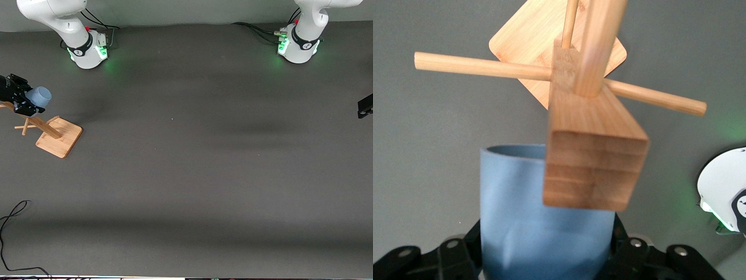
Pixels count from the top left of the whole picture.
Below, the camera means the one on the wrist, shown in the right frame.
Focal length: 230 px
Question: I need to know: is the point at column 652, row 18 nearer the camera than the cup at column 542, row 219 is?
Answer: no

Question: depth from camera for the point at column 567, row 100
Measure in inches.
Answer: 3.3

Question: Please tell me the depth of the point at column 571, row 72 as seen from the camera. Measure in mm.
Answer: 124

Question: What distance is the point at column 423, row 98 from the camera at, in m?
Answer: 0.390

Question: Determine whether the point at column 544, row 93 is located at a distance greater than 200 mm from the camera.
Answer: yes

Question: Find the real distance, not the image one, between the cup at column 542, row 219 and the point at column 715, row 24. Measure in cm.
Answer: 41.1

